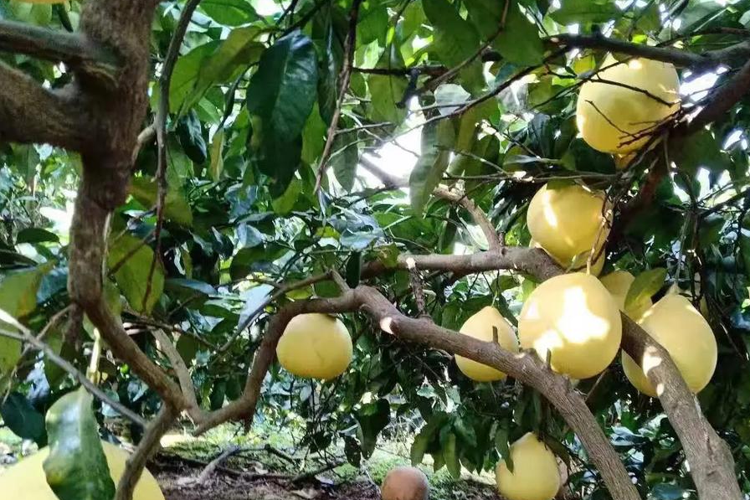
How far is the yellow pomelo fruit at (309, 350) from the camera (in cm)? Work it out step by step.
Edges: (276, 347), (352, 347)
Physical size ≈ 21.6 cm
Apparent size = 352 - 276 = 76 px
Focal length ≈ 640 px
Distance from the camera = focal length × physical size / apparent size = 640 × 21.6 / 76 = 181.9 cm
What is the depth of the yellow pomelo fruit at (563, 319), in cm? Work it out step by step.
Edges: (571, 272), (571, 379)
Physical size ≈ 18.8 cm
Apparent size = 379 - 272 = 107 px
Distance from the camera = focal length × physical size / apparent size = 640 × 18.8 / 107 = 112.4 cm
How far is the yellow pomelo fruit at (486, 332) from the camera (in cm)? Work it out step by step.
Edges: (486, 306), (486, 382)
Physical size ≈ 19.4 cm
Apparent size = 382 - 306 = 76 px
Distance from the camera = focal length × physical size / apparent size = 640 × 19.4 / 76 = 163.4 cm
